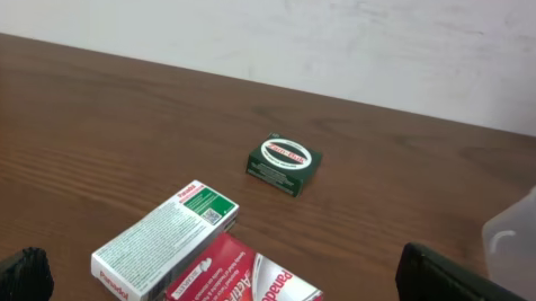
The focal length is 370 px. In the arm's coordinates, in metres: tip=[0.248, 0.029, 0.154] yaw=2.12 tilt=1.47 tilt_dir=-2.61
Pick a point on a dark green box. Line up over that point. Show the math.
Dark green box: pixel (284, 162)
Spot straight below the gripper: below the image
Error right in the image ≈ 0.093 m
Error up in the image ≈ 0.249 m
Image right, in the arm's axes = (cos(yaw), sin(yaw)) = (cos(2.12), sin(2.12)) = (-0.522, 0.853)
Image up, in the arm's axes = (-sin(yaw), cos(yaw)) = (-0.853, -0.522)
Move = error right · image right + error up · image up = 0.093 · (-0.522, 0.853) + 0.249 · (-0.853, -0.522) = (-0.261, -0.051) m
Target = tip + move = (0.248, 0.029) + (-0.261, -0.051) = (-0.013, -0.022) m
Distance to move = √((-0.261)² + (-0.051)²) = 0.266 m
Lined up already (within 0.02 m)? 0.266 ≥ 0.02, so no
